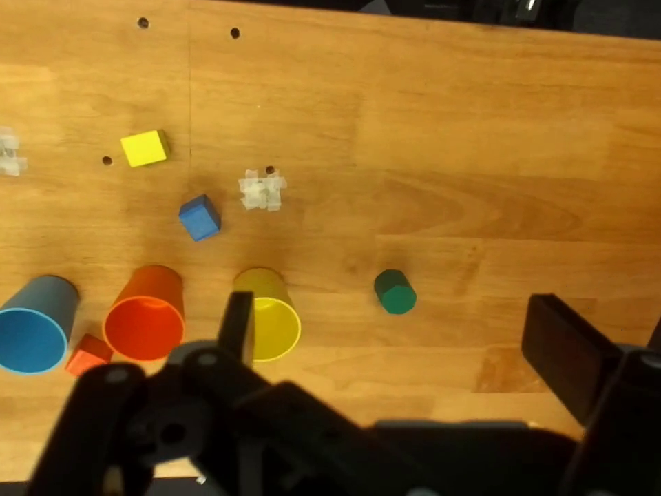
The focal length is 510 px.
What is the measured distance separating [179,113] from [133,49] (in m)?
0.066

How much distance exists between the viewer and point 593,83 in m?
0.527

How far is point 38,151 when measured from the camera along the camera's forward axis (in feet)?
1.525

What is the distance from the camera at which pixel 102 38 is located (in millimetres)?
434

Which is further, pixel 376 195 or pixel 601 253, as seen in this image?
pixel 601 253

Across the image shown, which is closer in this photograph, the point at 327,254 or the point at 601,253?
the point at 327,254

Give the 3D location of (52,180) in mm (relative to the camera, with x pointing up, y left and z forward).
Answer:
(66, 273, 479)

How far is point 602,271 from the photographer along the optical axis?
0.632 meters

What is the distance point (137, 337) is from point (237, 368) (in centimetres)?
43.4

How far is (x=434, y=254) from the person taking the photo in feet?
1.923

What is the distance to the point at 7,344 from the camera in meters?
0.475

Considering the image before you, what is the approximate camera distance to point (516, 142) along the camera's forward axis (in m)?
0.542

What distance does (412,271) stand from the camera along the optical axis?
591mm

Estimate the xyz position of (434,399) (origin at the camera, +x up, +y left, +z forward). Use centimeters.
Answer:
(-20.2, -13.7, 68.6)

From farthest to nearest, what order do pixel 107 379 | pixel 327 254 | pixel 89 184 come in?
pixel 327 254
pixel 89 184
pixel 107 379

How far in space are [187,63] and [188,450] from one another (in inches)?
16.33

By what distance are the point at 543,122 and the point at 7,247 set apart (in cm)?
56.8

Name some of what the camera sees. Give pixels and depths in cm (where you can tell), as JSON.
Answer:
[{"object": "red-orange cup", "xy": [145, 326], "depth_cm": 52.2}, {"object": "yellow block", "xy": [145, 147], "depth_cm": 45.3}, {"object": "blue block", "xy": [200, 220], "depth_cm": 49.1}, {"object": "red block", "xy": [89, 355]}, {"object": "yellow cup", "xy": [278, 324], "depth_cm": 54.2}, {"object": "green block", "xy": [397, 297], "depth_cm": 55.3}]
